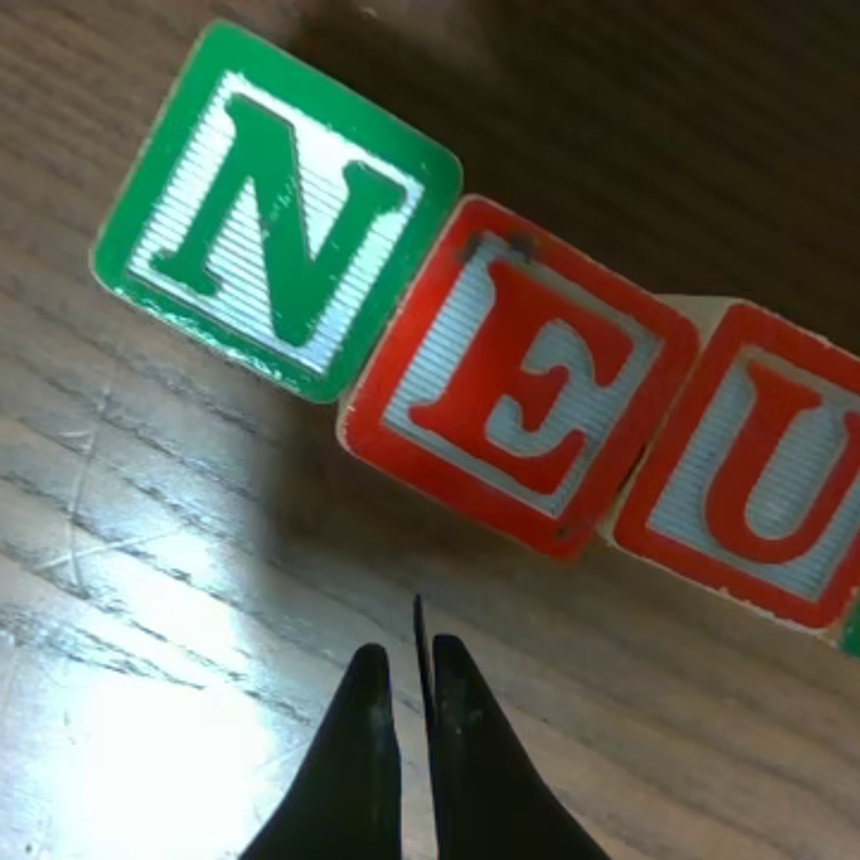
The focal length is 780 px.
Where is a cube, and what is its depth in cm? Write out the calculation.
Position in the image: (287, 194)
Endpoints: (146, 143), (404, 288)
Apparent size = sqrt((404 - 146)**2 + (288 - 143)**2) = 296 px
Actual size ~ 2.9 cm
Distance = focal length * actual size / apparent size = 780 * 2.9 / 296 = 7.6 cm
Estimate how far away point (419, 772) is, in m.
0.066
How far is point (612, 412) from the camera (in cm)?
8.4
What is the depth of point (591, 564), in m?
0.118
